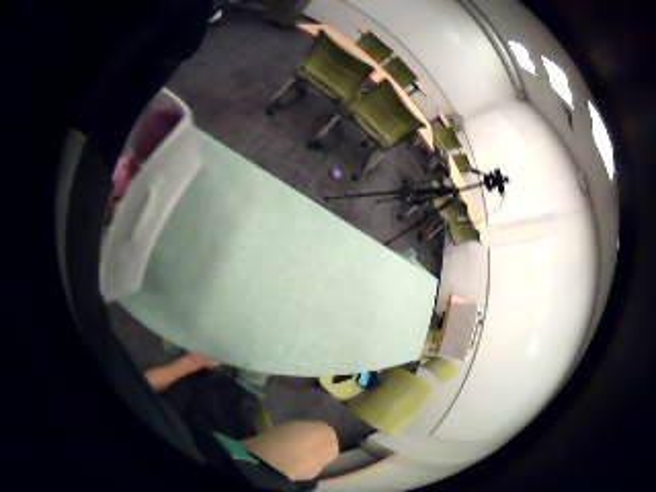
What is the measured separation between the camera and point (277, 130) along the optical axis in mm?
1171

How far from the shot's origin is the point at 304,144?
124.0cm
